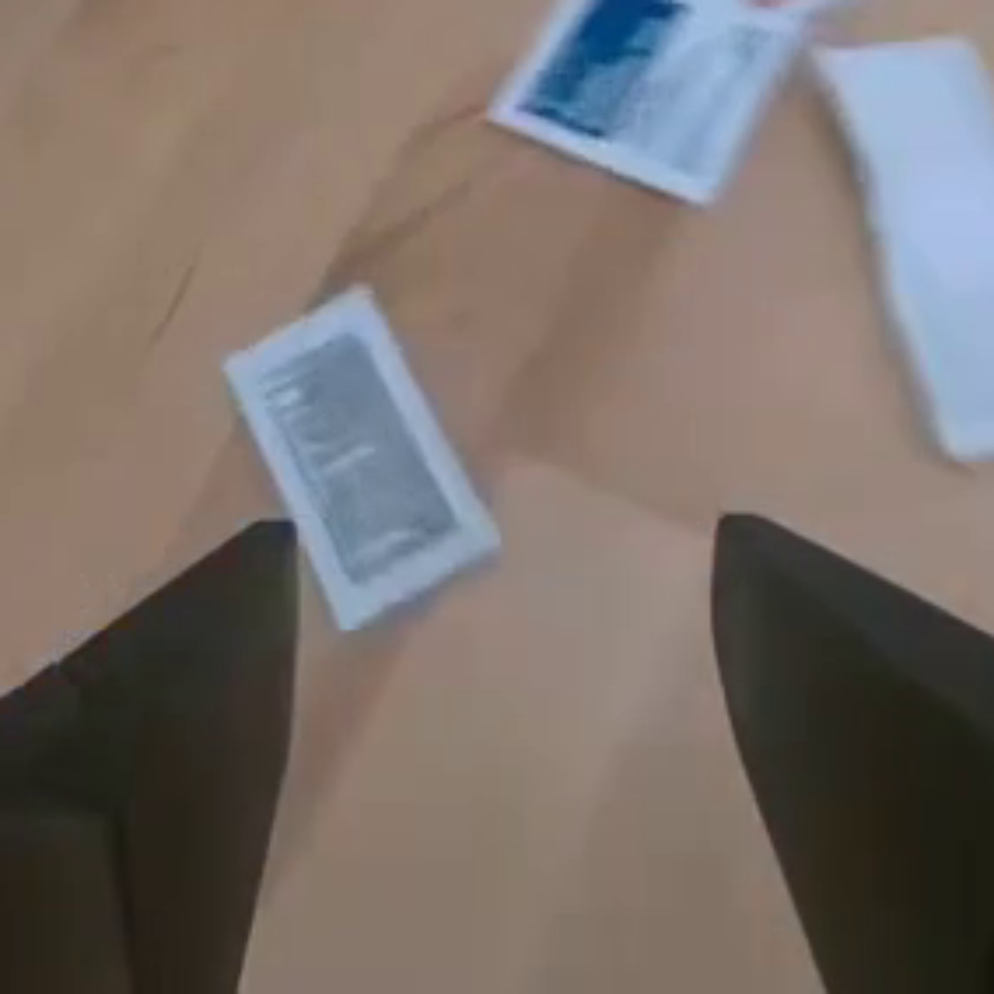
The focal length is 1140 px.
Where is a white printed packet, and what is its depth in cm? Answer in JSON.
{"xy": [372, 484], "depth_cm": 21.2}
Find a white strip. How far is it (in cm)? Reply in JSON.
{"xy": [988, 295], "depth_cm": 20.9}
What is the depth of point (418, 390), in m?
0.218
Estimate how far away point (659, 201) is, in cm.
22.7
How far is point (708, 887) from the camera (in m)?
0.178
